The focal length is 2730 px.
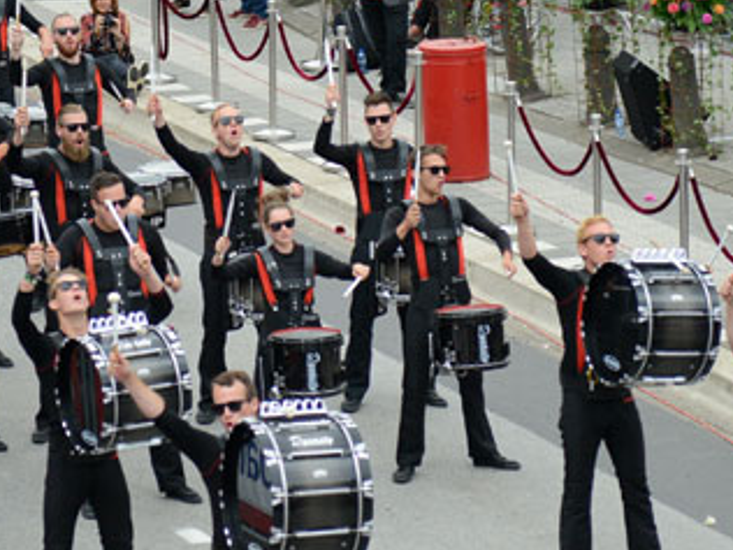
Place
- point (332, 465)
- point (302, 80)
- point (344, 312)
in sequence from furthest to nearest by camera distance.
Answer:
point (302, 80), point (344, 312), point (332, 465)

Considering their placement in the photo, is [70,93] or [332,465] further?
[70,93]

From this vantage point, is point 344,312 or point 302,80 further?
point 302,80

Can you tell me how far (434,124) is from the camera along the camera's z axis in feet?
65.3

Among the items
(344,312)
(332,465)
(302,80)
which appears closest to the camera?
(332,465)

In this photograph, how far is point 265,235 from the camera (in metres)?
15.2

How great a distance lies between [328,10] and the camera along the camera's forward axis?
936 inches

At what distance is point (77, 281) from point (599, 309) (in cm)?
248

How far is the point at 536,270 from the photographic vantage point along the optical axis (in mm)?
13178

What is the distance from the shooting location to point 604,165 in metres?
18.4

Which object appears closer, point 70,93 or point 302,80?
point 70,93

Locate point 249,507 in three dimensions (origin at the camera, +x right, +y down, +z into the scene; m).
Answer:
(-0.47, 0.93, 10.91)

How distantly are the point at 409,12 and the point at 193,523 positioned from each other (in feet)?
28.6

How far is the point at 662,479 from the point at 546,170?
18.2 feet

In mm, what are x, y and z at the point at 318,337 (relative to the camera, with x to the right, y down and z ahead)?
(-247, 325, 14153)

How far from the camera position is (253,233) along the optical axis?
1577cm

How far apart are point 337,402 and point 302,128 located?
5866 millimetres

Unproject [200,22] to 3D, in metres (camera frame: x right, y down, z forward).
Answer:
(-1.52, -2.32, 25.00)

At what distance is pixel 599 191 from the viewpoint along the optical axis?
18220mm

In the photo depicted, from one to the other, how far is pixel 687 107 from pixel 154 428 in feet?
27.3

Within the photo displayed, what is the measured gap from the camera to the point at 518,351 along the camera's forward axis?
673 inches

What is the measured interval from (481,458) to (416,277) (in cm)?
108

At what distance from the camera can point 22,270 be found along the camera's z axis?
60.5 feet
